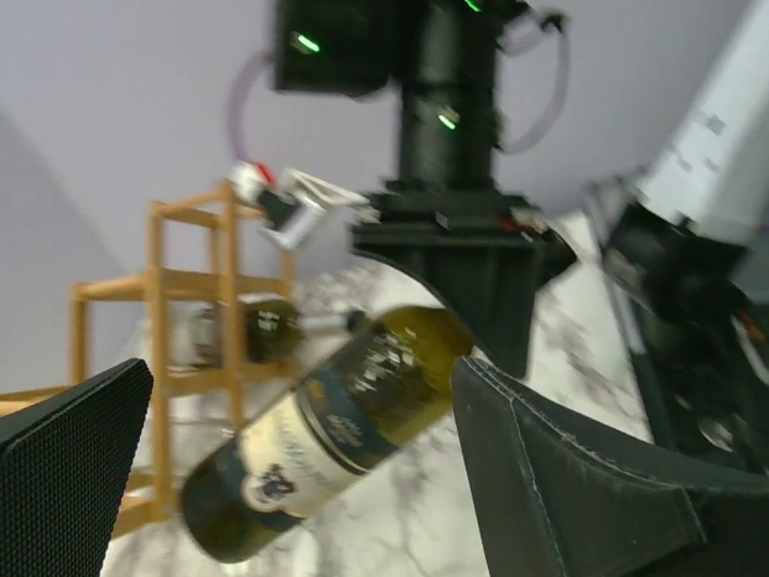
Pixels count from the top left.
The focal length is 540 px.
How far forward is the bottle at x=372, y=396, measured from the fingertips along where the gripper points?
Close to 7.6 centimeters.
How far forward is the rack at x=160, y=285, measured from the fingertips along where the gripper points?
Close to 25.0 centimeters.
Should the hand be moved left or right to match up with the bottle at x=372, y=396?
Right!
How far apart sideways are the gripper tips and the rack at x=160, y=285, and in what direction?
Around 14.2 centimeters left.
